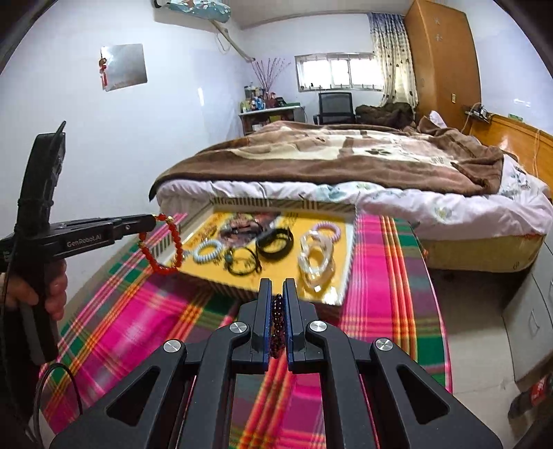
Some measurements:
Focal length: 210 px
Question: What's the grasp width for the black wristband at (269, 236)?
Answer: 6.0 cm

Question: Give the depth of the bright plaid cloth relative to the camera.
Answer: 26.8 cm

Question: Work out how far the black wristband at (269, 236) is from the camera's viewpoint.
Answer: 35.6 cm

